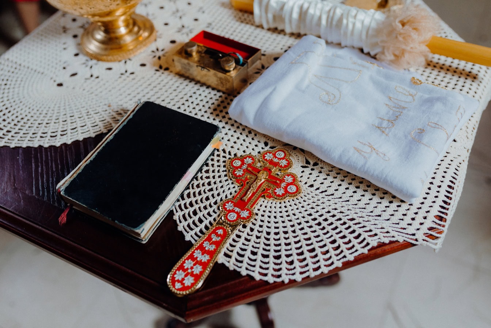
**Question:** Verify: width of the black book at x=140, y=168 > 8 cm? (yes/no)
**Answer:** yes

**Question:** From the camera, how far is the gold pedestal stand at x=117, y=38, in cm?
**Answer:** 83.4

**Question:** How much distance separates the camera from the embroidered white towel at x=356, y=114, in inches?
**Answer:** 27.5

